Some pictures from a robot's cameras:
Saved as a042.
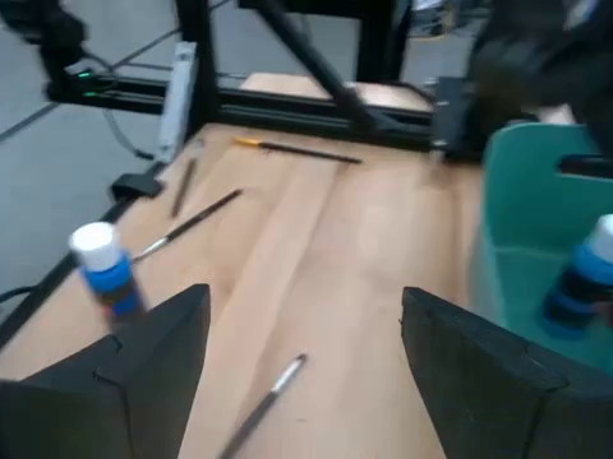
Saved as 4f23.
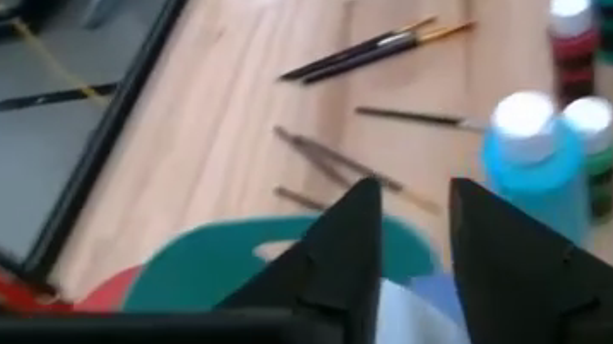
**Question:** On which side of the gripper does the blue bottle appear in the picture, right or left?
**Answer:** right

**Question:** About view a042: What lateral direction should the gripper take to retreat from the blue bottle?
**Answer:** left

